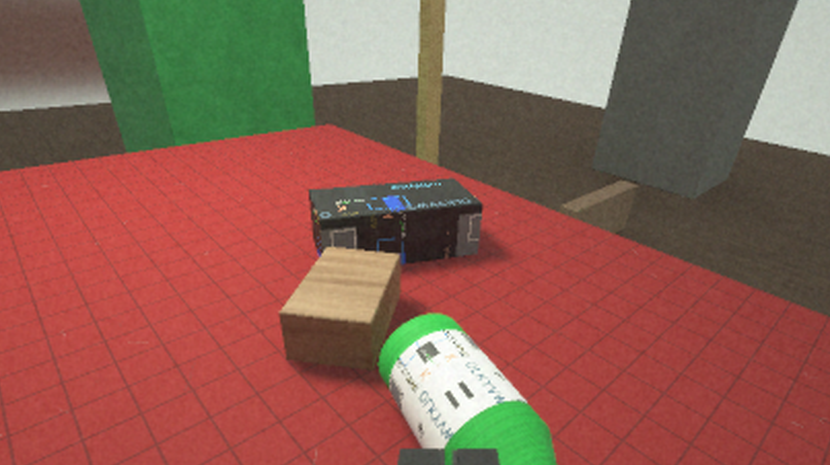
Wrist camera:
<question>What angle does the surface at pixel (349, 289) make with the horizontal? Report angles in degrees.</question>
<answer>0</answer>
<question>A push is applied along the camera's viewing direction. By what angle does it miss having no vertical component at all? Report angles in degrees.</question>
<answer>26</answer>
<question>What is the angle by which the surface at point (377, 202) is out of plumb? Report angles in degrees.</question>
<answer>89</answer>
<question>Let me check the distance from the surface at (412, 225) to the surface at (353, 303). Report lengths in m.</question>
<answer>0.115</answer>
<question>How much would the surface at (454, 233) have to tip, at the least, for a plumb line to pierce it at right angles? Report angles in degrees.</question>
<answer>90</answer>
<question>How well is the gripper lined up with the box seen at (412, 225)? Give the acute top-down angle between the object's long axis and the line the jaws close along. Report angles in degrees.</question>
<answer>22</answer>
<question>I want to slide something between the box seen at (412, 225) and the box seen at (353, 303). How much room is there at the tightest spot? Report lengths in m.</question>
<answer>0.019</answer>
